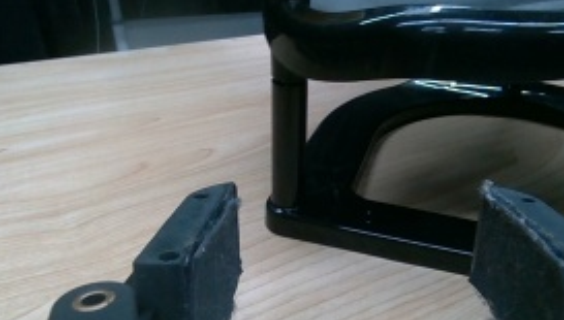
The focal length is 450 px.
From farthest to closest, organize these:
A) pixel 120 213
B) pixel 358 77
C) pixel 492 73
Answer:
pixel 120 213 → pixel 358 77 → pixel 492 73

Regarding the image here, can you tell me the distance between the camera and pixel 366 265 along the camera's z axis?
207 millimetres

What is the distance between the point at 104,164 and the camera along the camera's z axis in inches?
11.30

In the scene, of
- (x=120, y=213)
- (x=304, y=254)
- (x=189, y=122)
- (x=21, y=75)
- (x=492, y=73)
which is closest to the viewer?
(x=492, y=73)

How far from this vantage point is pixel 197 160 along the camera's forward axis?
0.955 feet

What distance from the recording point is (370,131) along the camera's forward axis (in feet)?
1.012

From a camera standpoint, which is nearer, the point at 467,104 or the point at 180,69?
the point at 467,104

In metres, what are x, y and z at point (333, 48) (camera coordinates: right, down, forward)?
(0.020, -0.042, 0.172)

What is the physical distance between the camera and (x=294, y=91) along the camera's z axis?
207mm

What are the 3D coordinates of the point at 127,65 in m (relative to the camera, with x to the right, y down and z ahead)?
(-0.147, -0.090, 0.446)

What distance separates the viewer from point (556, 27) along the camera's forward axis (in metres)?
0.143

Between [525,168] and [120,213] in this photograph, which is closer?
[120,213]

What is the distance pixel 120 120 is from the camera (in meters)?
0.342

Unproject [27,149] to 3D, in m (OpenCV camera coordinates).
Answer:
(-0.163, -0.006, 0.302)

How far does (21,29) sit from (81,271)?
1438mm

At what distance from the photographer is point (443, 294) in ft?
0.625

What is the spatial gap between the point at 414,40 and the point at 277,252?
115 millimetres

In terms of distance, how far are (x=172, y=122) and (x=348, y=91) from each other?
6.02 inches

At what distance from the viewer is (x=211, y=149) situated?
11.95 inches

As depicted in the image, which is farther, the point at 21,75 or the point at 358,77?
the point at 21,75

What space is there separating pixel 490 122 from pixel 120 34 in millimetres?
1473

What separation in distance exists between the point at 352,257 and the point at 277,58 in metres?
0.098

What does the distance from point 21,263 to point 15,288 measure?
0.053 feet
